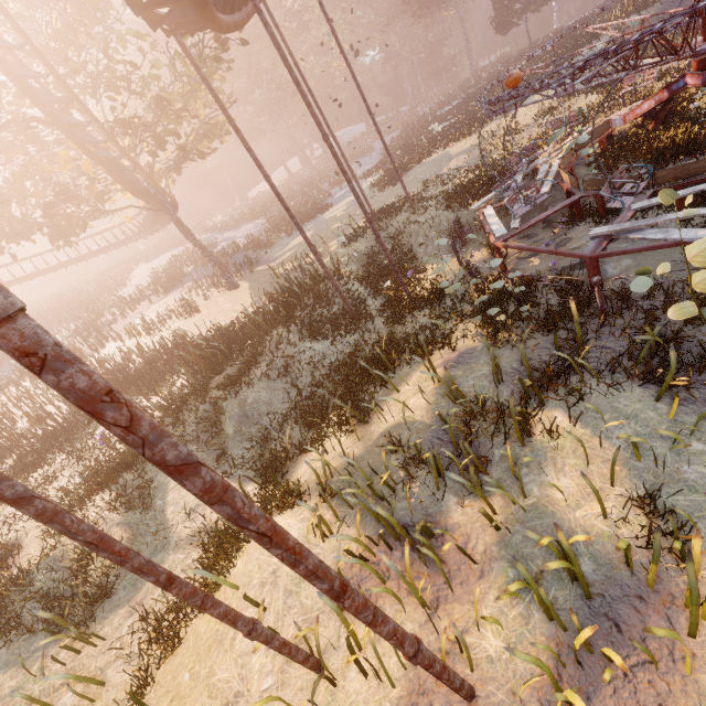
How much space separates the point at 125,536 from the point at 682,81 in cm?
1871

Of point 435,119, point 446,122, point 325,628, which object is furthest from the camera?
point 435,119

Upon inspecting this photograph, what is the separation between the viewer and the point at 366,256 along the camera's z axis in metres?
17.7

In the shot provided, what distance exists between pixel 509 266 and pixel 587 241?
90.6 inches

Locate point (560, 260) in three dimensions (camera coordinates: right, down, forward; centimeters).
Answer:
(570, -253, 968)

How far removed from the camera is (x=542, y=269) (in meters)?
10.0

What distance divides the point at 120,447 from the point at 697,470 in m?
15.0

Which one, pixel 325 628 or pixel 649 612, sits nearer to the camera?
pixel 649 612

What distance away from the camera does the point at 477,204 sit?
1343 centimetres

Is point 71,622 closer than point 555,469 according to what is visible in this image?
No

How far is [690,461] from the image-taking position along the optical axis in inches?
191

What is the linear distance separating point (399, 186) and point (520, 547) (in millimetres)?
23700

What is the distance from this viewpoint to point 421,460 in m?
6.94

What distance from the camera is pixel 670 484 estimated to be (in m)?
4.78

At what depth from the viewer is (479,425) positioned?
6.77 metres

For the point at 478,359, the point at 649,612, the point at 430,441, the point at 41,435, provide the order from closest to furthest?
the point at 649,612
the point at 430,441
the point at 478,359
the point at 41,435

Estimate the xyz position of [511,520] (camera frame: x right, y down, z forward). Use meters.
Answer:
(2.43, 2.56, 5.41)

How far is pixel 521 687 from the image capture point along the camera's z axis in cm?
387

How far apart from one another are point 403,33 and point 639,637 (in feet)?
314

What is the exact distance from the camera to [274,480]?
8.91m

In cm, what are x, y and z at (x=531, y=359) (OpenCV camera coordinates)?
(386, 13, 766)

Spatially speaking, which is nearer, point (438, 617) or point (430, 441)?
point (438, 617)

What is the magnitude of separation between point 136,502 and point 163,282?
2469cm
